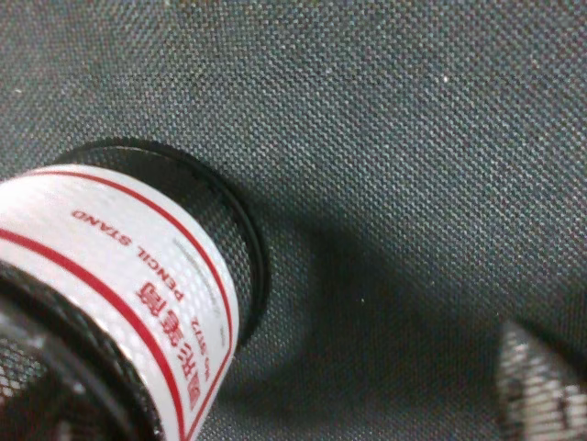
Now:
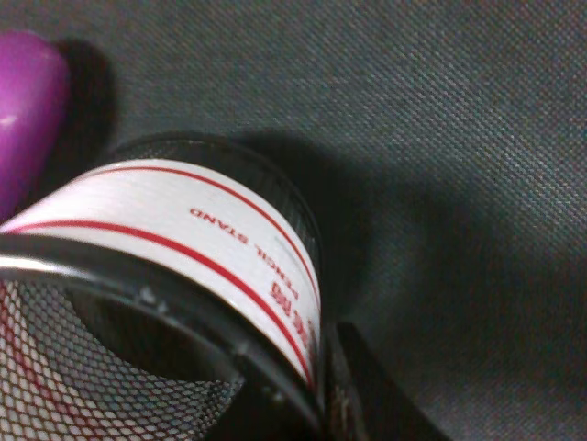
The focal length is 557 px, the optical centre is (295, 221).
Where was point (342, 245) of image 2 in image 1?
out of view
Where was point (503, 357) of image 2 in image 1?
out of view
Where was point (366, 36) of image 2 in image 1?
out of view
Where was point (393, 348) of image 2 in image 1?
out of view
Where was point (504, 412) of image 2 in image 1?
out of view
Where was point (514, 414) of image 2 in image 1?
out of view
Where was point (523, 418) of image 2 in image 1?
out of view
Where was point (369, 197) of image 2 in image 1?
out of view
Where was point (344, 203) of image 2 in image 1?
out of view
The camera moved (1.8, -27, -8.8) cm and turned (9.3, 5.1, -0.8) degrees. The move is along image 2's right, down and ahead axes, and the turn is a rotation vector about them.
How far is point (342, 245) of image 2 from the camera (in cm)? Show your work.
Same point in image 1: out of view, so can't triangulate
Estimated depth ~ 21.2 cm
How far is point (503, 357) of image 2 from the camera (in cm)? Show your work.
Same point in image 1: out of view, so can't triangulate
Estimated depth ~ 21.6 cm
